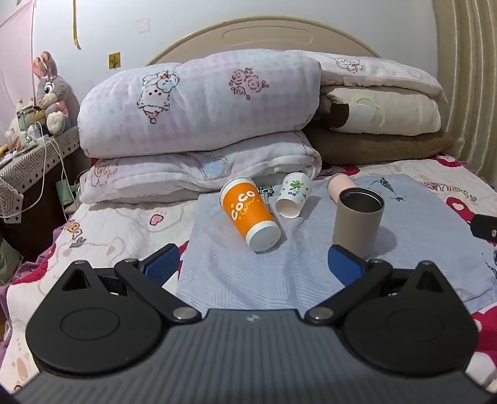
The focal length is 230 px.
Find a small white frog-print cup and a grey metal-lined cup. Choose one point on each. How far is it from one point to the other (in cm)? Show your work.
Small white frog-print cup: at (293, 194), depth ≈ 44.4 cm
Grey metal-lined cup: at (357, 221), depth ≈ 30.2 cm
Difference across the image ≈ 7.9 cm
Depth difference = 44.4 − 30.2 = 14.2 cm
Total distance = √(difference across the image² + depth difference²) = √(7.9² + 14.2²) = 16.2 cm
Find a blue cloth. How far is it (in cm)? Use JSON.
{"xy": [248, 280], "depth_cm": 33.7}
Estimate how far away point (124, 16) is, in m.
0.775
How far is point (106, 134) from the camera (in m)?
0.444
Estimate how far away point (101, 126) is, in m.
0.436
